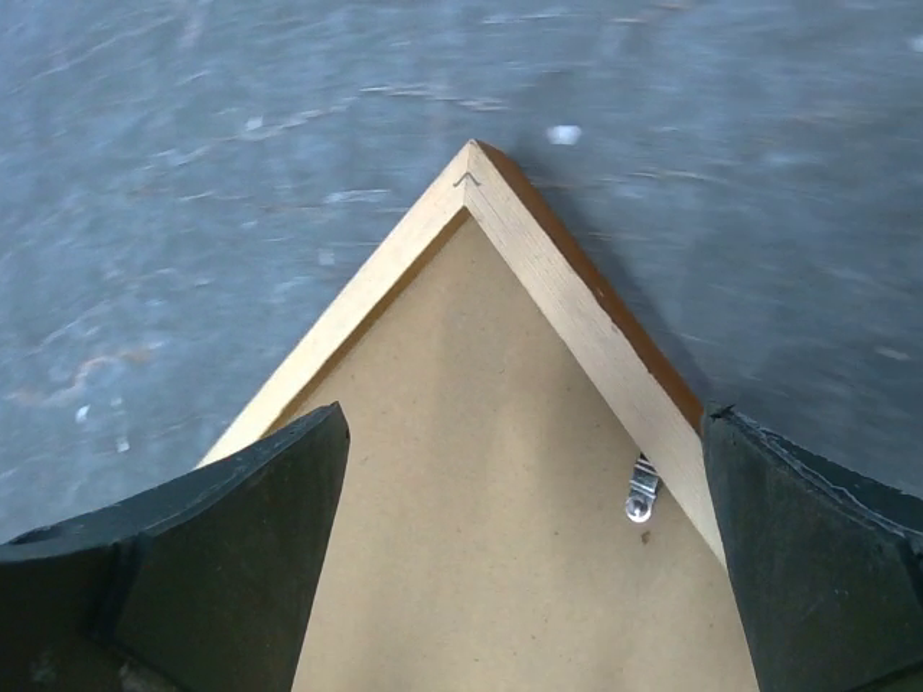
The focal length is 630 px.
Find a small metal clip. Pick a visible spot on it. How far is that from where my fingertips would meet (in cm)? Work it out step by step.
Where the fingertips would meet: pixel (520, 418), depth ~ 15.0 cm
Small metal clip: pixel (643, 486), depth ~ 17.5 cm
Ahead = object depth - fingertip depth = 17.5 - 15.0 = 2.5 cm
Right of the fingertips ~ 3.4 cm
Down from the fingertips ~ 2.2 cm
Distance = sqrt(ahead**2 + right**2 + down**2) = sqrt(2.5**2 + 3.4**2 + 2.2**2) = 4.8 cm
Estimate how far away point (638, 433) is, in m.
0.170
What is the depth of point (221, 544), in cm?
8.8
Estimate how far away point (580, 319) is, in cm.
17.7
